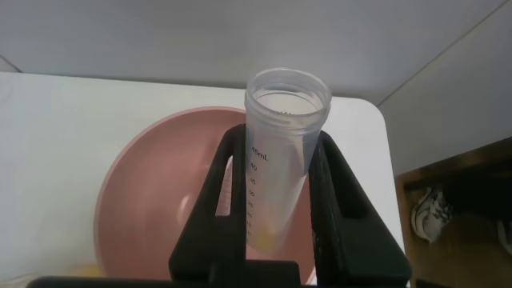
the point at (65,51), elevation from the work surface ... 1.6 inches
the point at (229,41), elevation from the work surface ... 2.7 inches
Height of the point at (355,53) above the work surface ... 2.5 inches
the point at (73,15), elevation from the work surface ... 3.3 inches
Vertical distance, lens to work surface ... 9.8 inches
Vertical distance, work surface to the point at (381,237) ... 6.9 inches
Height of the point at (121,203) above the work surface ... 2.3 inches
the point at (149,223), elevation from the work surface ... 1.2 inches
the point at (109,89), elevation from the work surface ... 0.0 inches
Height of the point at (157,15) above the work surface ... 3.5 inches
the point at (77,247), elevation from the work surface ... 0.0 inches
